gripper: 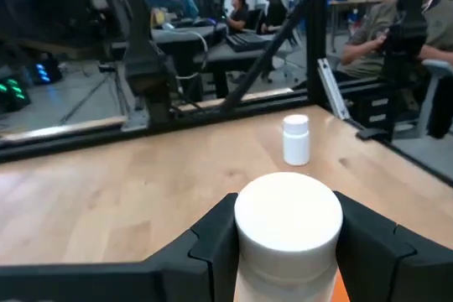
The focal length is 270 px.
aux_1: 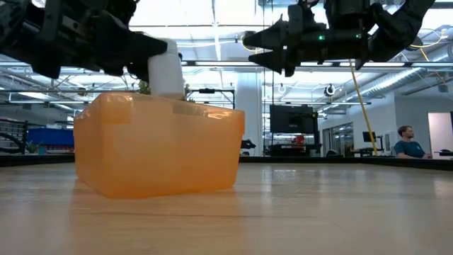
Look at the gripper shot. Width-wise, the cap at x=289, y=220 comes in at 3 cm.
